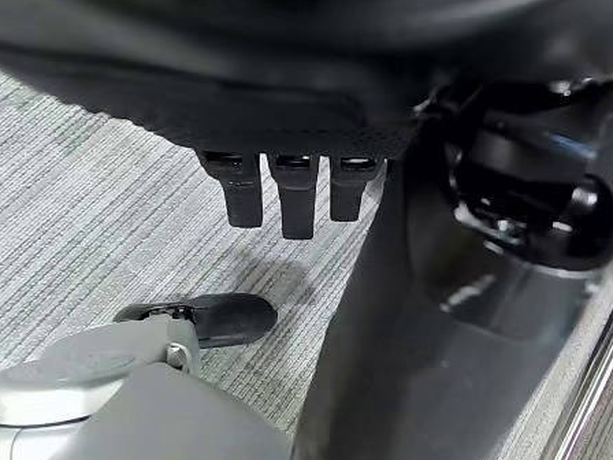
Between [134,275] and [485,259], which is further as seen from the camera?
[134,275]

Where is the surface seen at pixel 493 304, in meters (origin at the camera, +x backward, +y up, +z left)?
(-0.059, -0.011, -0.027)

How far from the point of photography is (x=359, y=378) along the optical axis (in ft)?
0.26

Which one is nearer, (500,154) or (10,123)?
(500,154)

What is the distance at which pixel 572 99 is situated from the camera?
0.190 feet

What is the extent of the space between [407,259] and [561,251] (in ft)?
0.07

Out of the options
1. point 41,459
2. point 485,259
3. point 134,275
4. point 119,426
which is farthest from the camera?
point 134,275

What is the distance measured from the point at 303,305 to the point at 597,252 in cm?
57.1

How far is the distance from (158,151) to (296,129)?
1.895ft

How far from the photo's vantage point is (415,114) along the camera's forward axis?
67mm

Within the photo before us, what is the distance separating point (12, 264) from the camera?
1.855ft

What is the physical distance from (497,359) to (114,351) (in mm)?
276

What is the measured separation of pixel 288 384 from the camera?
59.7 centimetres

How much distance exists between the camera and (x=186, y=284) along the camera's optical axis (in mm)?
593

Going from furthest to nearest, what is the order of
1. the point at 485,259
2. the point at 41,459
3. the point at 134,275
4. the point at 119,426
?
1. the point at 134,275
2. the point at 41,459
3. the point at 119,426
4. the point at 485,259

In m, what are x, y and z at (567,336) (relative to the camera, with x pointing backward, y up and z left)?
(-0.062, -0.017, -0.042)

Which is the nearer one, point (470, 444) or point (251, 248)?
point (470, 444)

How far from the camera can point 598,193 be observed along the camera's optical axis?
2.39 inches

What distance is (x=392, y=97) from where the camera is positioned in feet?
0.20

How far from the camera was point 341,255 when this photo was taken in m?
0.64

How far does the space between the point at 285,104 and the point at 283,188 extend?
0.323 ft

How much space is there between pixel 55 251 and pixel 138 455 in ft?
1.63

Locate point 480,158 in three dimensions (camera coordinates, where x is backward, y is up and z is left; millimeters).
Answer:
(-61, 11, -27)
